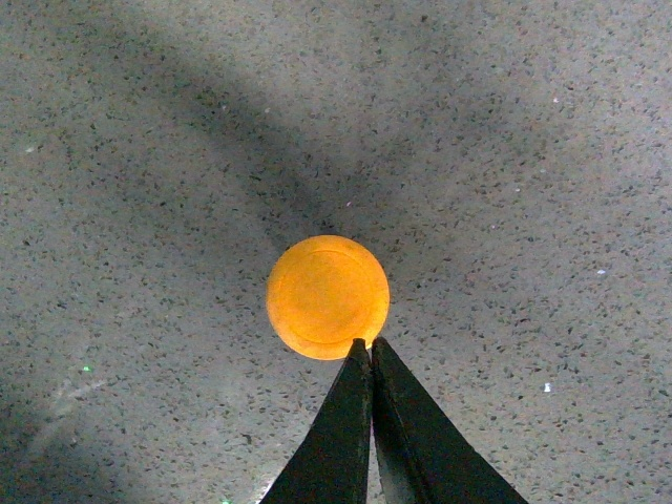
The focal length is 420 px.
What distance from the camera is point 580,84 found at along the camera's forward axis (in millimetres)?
193

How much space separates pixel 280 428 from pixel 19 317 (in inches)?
5.28

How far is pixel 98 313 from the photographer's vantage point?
0.195 metres

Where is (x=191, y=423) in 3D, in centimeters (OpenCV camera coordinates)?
(-6.6, 7.6, 18.9)

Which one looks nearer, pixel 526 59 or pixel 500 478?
pixel 500 478

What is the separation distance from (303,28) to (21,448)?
237 mm

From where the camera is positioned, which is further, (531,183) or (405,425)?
(531,183)

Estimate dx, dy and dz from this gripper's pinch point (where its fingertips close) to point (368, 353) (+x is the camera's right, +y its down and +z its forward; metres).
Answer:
(-0.001, -0.001, -0.007)

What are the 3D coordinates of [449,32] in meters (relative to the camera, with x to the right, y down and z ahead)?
(0.054, -0.107, 0.197)

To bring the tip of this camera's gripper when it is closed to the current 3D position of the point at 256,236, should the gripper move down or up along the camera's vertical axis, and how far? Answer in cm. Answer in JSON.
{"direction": "up", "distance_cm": 3.2}

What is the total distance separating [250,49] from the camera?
0.201 metres

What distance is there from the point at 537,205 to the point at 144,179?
0.184 meters

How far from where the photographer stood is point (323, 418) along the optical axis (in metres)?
0.072

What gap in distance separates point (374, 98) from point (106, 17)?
0.141 m

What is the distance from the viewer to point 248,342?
191mm

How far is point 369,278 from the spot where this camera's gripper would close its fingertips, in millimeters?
23

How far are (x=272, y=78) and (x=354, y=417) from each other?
17.4 centimetres

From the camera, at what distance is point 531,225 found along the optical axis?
189 millimetres

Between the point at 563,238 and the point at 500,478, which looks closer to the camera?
the point at 500,478

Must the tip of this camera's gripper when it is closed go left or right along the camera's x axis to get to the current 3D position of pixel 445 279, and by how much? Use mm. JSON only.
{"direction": "right", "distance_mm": 41}

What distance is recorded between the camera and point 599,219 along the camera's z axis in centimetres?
18.8

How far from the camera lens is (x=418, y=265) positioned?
18.8 cm

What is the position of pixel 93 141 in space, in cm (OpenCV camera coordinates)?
(-11.8, -5.6, 20.1)

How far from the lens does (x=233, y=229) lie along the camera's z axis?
0.639 ft

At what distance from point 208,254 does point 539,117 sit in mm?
166
